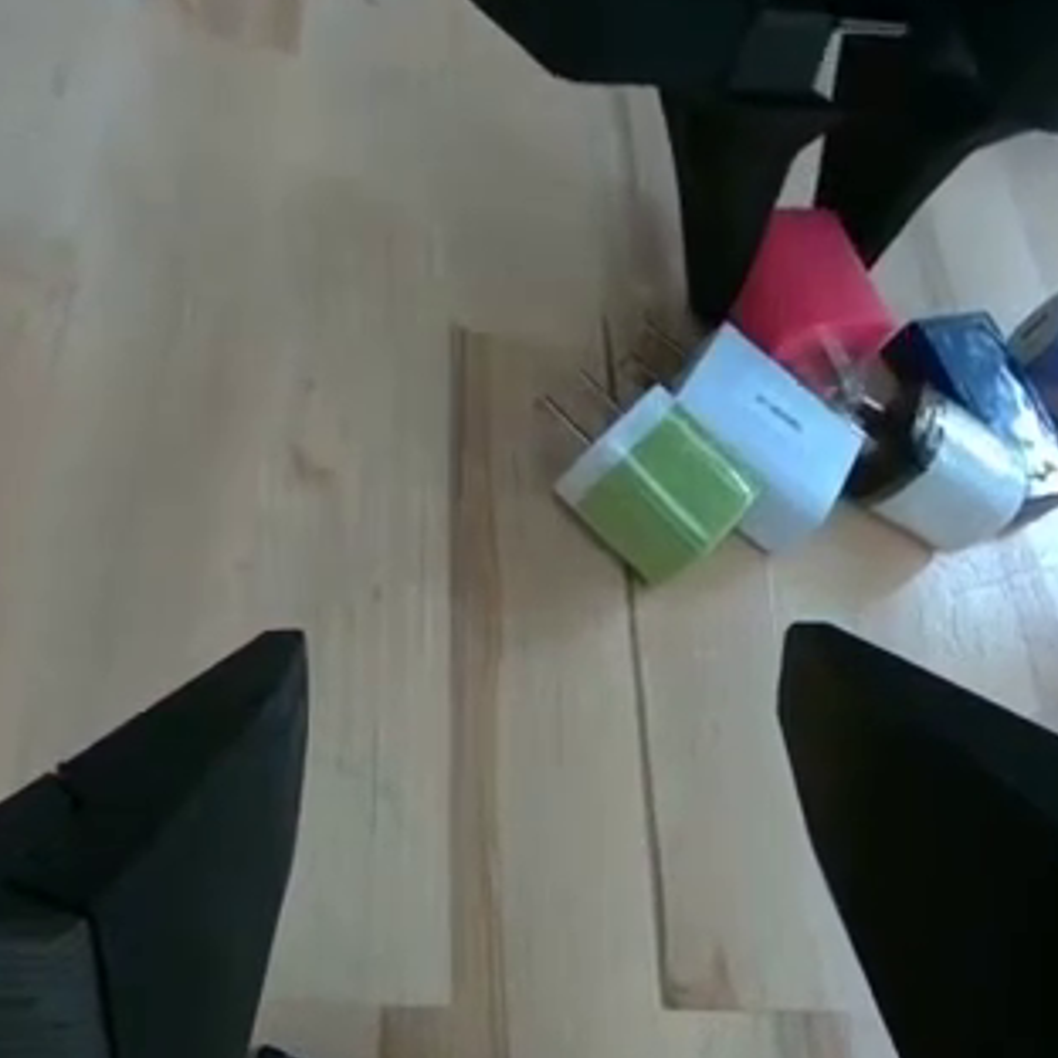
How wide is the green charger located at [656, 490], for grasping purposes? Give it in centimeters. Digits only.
3.4
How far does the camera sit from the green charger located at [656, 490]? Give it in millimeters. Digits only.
239
